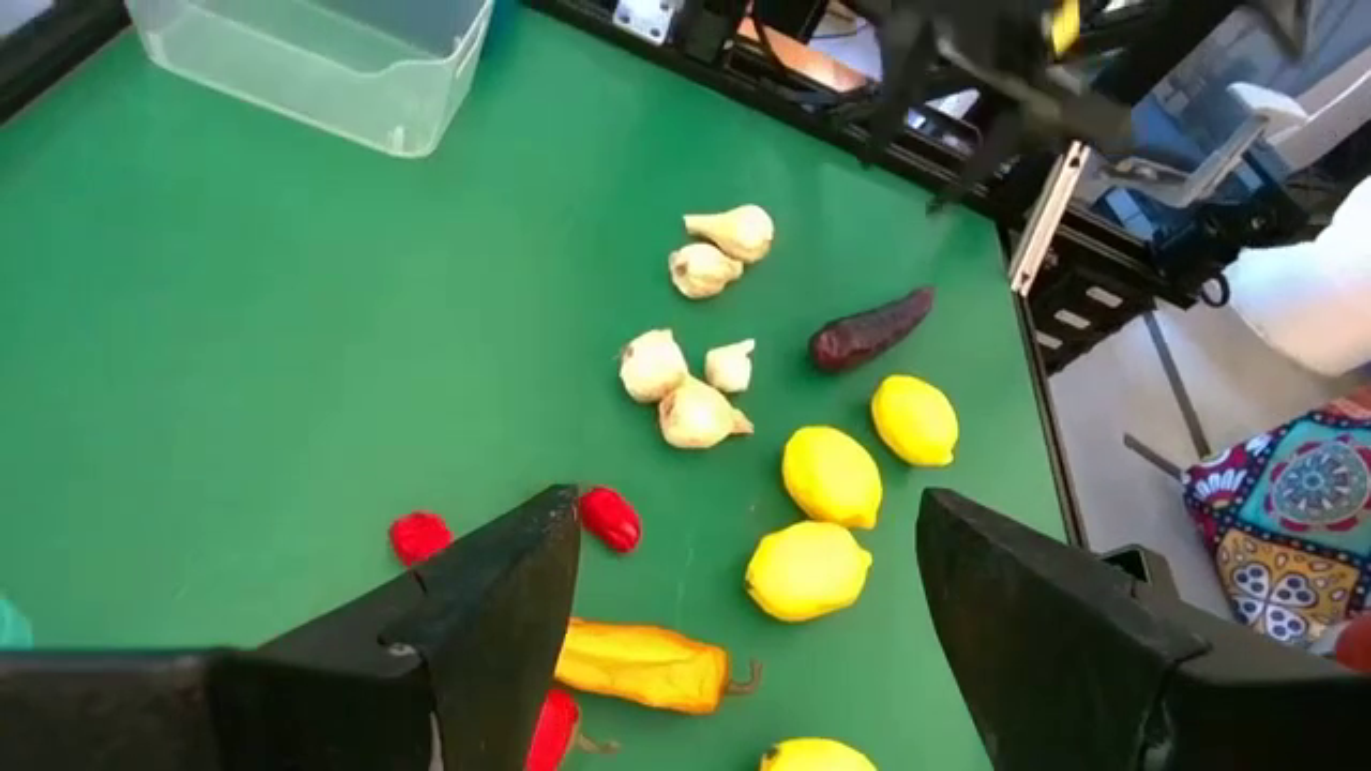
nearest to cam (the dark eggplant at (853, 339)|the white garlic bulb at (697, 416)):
the white garlic bulb
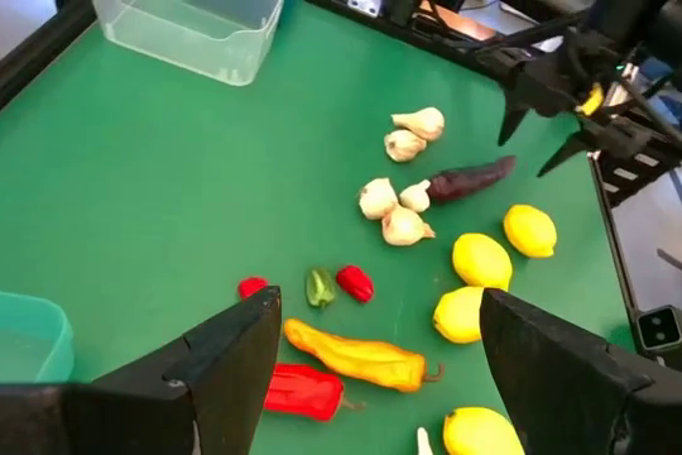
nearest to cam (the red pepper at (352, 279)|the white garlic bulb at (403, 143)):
the red pepper
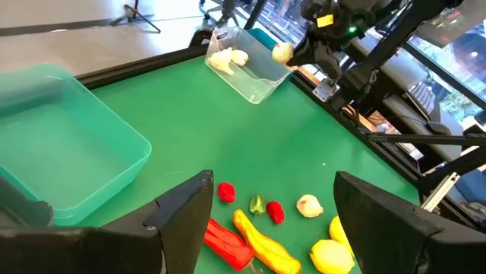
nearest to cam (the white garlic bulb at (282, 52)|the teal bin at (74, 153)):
the teal bin
